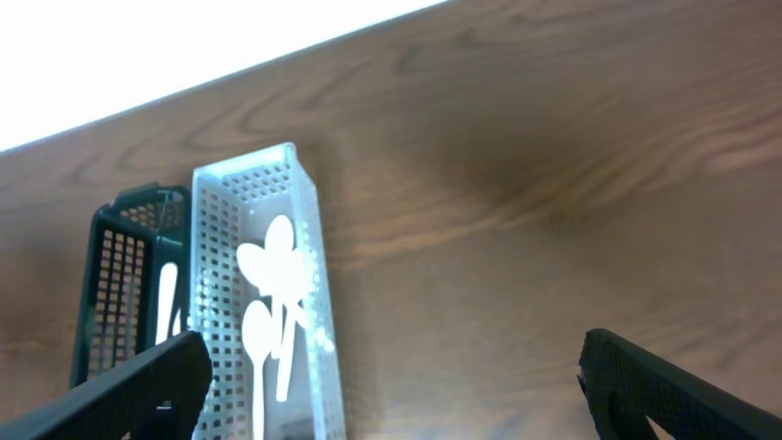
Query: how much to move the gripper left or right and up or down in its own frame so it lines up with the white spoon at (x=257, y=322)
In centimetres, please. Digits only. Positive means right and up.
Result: -15.5, -23.3
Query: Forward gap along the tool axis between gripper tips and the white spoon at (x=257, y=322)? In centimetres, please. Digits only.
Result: 30.0
